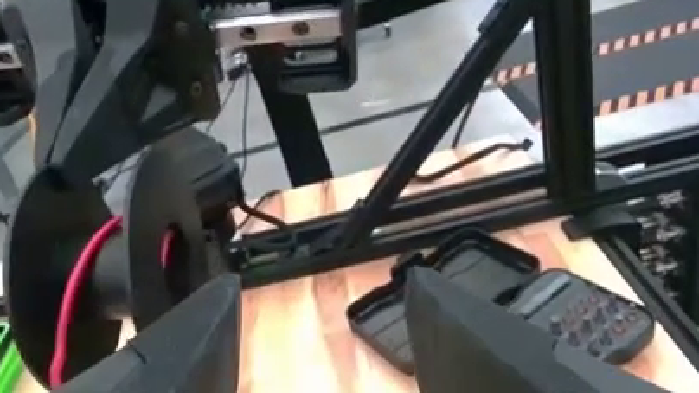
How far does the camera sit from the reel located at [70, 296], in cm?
13.6cm.
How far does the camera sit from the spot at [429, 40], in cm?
327.7cm.
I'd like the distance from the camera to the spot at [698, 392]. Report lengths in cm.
39.8cm.
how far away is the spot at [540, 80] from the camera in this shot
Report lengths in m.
0.515m.
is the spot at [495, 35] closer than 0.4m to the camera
No.
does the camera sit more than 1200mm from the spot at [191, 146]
No.
